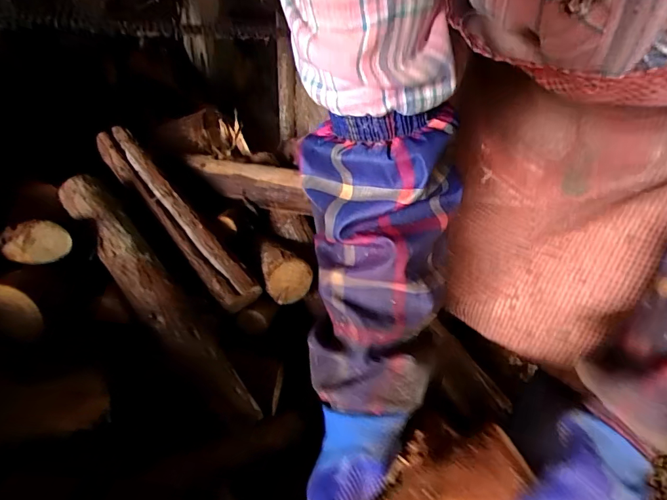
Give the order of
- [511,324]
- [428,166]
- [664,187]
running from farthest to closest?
[511,324], [664,187], [428,166]

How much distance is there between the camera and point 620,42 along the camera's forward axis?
183 millimetres

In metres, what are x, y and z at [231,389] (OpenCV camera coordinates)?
(-0.159, 0.220, 0.688)

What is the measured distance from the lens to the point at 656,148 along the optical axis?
394 millimetres

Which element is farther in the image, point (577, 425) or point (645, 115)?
point (645, 115)

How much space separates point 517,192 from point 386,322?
0.25 meters

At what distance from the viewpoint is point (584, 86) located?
229 millimetres

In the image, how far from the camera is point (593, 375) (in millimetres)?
291

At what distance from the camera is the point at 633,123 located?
409 mm

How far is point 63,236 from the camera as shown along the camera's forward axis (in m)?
1.22

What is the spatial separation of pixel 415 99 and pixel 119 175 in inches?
31.91

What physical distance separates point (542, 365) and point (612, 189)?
202mm

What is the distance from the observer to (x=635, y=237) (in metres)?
0.39

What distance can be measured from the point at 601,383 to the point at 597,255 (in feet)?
0.55

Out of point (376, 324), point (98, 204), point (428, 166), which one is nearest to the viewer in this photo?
point (428, 166)

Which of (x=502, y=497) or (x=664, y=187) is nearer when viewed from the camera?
(x=502, y=497)

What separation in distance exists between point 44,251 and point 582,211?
48.41 inches

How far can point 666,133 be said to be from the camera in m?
0.39

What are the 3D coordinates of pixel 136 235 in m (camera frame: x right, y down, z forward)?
(-0.348, -0.026, 0.785)

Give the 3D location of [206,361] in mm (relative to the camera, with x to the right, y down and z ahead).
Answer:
(-202, 178, 701)

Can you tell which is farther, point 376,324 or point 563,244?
point 563,244

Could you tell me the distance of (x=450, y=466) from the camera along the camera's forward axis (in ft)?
1.04

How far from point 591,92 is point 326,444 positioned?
12.11 inches
